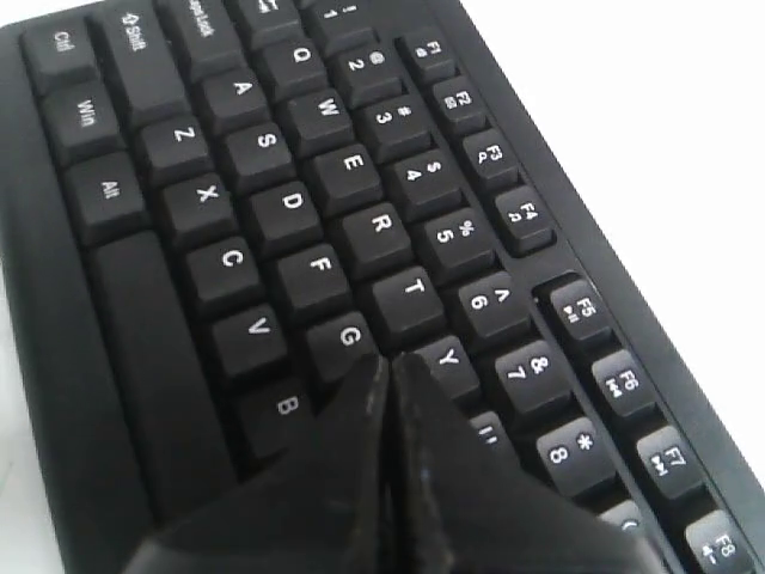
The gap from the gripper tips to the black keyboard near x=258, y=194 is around 0.067 meters.
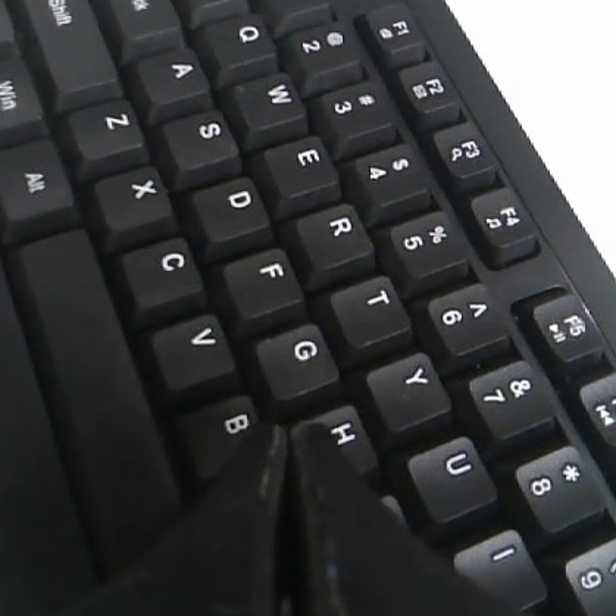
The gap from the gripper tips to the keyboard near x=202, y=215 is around 0.069 meters.
